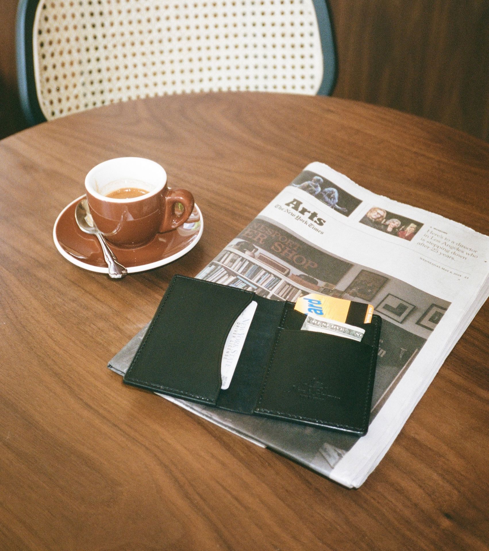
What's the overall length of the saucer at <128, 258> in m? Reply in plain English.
Tip to tip, the saucer at <128, 258> measures about 0.110 metres.

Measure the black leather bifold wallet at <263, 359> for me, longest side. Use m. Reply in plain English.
The true length of the black leather bifold wallet at <263, 359>, not its pixel size, is 0.153 metres.

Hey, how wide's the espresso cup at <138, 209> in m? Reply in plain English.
A grasp on the espresso cup at <138, 209> requires a jaw opening of about 0.084 metres.

